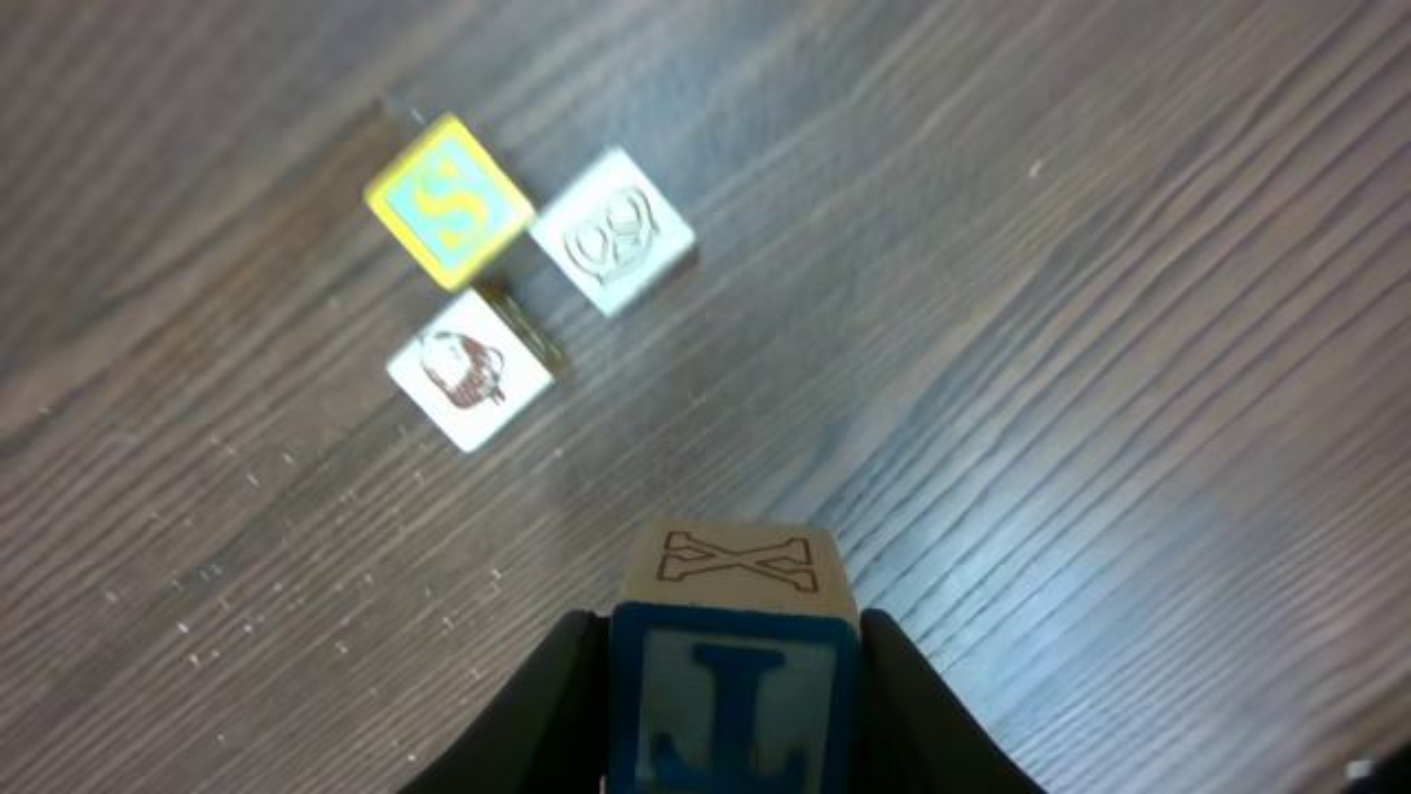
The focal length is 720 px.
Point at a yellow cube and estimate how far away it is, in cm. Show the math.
Pixel: (448, 201)
Edge pixels: (404, 154), (496, 252)
Size in pixels = sqrt((496 - 404)**2 + (252 - 154)**2) = 134 px
Actual size ~ 3.1 cm
Distance from the camera = focal length * actual size / size in pixels = 720 * 3.1 / 134 = 16.7 cm
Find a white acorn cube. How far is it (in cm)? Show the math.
Pixel: (609, 230)
Edge pixels: (569, 185), (656, 279)
Size in pixels = sqrt((656 - 569)**2 + (279 - 185)**2) = 128 px
Actual size ~ 3.0 cm
Distance from the camera = focal length * actual size / size in pixels = 720 * 3.0 / 128 = 16.9 cm
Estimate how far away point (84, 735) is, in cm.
22.3
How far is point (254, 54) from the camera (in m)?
0.191
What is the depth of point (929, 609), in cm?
22.2
